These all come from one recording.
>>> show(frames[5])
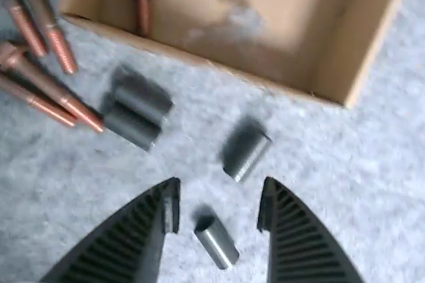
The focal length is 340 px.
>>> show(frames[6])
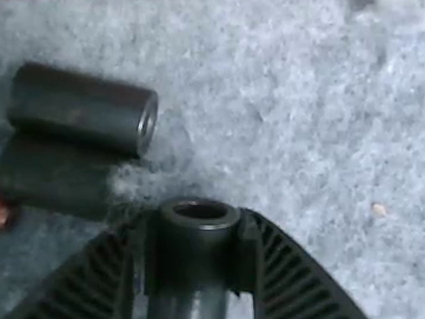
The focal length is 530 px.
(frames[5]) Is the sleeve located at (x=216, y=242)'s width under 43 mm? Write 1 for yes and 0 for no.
1
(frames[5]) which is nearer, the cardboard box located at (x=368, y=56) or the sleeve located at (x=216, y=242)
The cardboard box
